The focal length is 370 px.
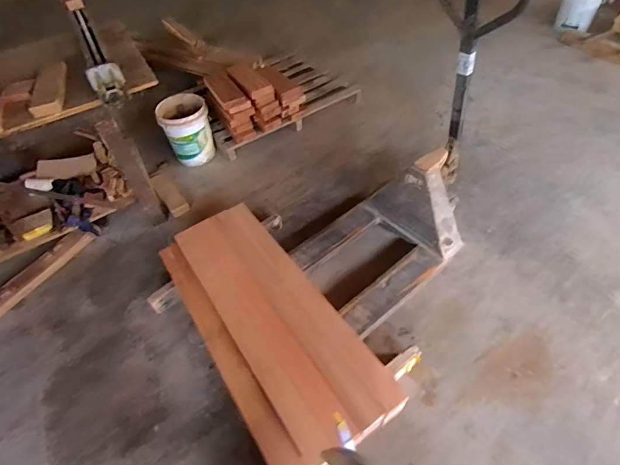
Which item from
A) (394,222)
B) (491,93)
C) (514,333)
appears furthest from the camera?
(491,93)

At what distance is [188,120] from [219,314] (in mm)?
1292

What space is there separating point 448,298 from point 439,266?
0.141 m

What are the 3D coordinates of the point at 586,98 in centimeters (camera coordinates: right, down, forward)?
(170.5, -82.5, 229.3)

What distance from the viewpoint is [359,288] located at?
1.626 metres

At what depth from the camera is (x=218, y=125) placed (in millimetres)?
2509

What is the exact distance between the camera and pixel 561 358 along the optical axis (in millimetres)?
1347

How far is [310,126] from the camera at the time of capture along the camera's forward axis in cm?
242.3

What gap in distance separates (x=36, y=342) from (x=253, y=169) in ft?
4.617

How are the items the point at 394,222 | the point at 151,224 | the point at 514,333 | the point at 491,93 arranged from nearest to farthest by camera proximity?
the point at 514,333 < the point at 394,222 < the point at 151,224 < the point at 491,93

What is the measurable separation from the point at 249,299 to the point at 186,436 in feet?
1.774

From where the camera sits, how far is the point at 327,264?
5.611 feet

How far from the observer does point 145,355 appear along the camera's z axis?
1640mm

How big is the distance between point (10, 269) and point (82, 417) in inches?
41.43

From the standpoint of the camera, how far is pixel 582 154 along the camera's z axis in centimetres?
196.1

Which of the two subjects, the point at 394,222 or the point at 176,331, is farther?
the point at 394,222

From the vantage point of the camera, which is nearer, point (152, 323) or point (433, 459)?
point (433, 459)

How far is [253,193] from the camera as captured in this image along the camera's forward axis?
2219 millimetres

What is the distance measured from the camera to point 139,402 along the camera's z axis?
58.61 inches

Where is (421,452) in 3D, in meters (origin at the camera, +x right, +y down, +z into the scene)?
(0.369, 0.728, 1.233)

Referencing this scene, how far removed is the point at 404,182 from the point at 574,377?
0.940 metres

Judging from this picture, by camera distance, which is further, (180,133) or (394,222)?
(180,133)

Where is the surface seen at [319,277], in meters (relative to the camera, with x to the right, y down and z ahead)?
(0.044, 0.205, 1.703)
